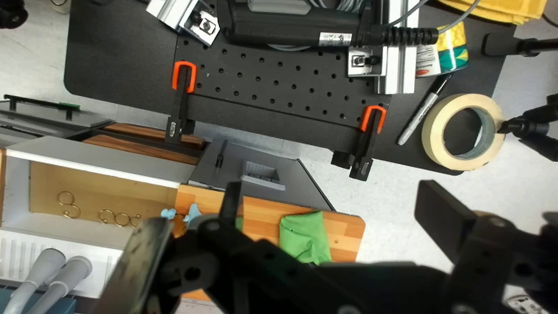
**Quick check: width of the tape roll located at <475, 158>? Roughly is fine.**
129 millimeters

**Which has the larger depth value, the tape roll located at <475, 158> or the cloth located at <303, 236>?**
the cloth

